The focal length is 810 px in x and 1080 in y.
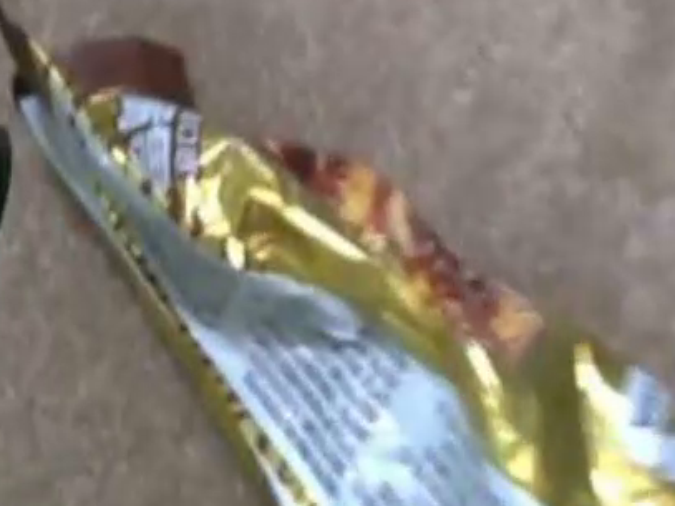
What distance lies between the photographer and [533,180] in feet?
0.789

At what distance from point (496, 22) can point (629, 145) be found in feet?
0.162

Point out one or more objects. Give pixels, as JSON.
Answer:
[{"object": "gold snack wrapper", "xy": [422, 375]}]

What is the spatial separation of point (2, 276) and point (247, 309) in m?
0.077

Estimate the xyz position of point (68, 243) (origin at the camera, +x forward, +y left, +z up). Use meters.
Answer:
(0.233, 0.079, 0.002)

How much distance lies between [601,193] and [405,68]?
6.4 centimetres

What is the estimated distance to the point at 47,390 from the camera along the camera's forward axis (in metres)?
0.221

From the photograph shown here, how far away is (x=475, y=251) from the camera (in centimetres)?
23.4

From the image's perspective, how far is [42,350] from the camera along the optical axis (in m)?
0.224

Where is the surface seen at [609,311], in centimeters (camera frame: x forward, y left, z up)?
(22.9, -7.4, -1.1)

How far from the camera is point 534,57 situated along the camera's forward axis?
0.253 metres

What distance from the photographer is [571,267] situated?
0.764ft

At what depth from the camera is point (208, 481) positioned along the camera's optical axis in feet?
0.705

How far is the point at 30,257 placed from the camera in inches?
9.11

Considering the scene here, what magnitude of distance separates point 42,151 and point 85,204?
1.9cm
